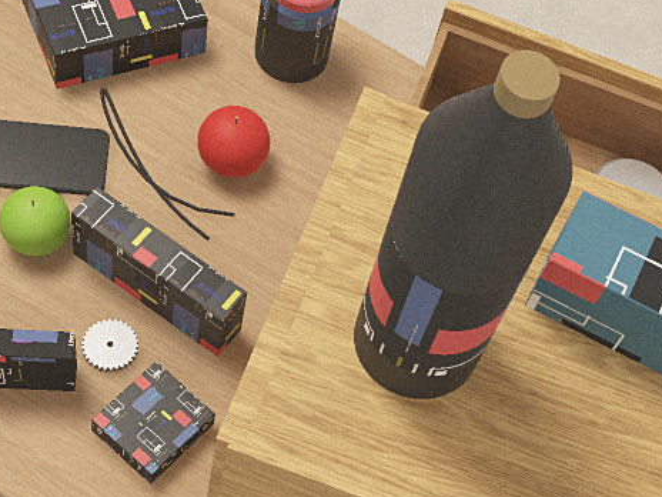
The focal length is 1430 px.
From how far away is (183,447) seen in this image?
132.3 cm

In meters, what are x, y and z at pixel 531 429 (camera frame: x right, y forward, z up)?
(0.135, 0.954, -0.121)

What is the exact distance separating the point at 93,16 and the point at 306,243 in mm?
586

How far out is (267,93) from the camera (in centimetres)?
154.3

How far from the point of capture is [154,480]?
1321 mm

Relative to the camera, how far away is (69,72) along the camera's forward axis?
149.2 centimetres

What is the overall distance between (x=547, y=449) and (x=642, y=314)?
110 millimetres

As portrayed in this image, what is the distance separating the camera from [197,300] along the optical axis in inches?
52.09

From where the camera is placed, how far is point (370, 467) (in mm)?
927

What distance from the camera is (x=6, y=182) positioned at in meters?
1.442

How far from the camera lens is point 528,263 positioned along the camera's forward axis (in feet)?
2.680

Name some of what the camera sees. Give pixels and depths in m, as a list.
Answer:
- box (642, 292): 0.935 m

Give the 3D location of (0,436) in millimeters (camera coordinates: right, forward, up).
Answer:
(-301, 1325, -172)
